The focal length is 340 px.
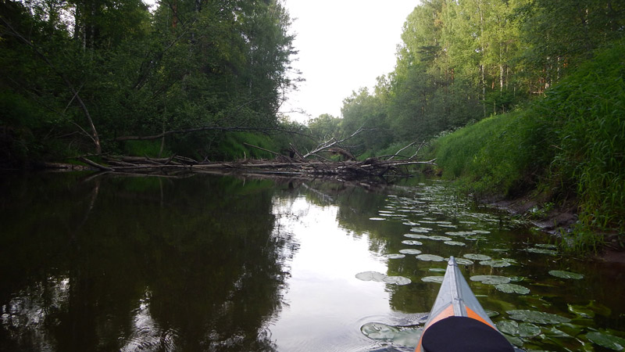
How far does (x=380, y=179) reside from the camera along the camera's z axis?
13.5 metres

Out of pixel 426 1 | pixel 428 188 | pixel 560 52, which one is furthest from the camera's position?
pixel 426 1

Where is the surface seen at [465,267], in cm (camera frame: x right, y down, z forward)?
(119, 71, 265)

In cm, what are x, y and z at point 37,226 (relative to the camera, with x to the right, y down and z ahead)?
(-257, 47, 320)

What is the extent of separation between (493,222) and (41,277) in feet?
15.6

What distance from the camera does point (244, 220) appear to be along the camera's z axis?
419cm

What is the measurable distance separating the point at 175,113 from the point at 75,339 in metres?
10.5

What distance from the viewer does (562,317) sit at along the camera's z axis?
179cm

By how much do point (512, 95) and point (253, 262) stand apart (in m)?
21.6

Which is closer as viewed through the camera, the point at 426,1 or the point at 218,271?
the point at 218,271

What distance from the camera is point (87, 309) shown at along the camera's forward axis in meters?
1.65

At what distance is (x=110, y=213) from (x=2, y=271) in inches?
79.8

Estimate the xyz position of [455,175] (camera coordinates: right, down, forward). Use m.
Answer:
(4.71, -0.01, 11.21)

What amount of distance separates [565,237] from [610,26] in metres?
6.13

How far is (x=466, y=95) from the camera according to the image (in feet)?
74.6

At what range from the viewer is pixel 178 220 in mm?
3863

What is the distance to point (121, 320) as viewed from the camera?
61.9 inches

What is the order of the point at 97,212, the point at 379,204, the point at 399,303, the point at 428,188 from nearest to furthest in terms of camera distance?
the point at 399,303
the point at 97,212
the point at 379,204
the point at 428,188

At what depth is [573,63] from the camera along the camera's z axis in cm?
686

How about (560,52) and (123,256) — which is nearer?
(123,256)

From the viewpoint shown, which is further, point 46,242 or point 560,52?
point 560,52

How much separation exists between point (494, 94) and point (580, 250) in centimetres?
2053

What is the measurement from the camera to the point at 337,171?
13.5 meters
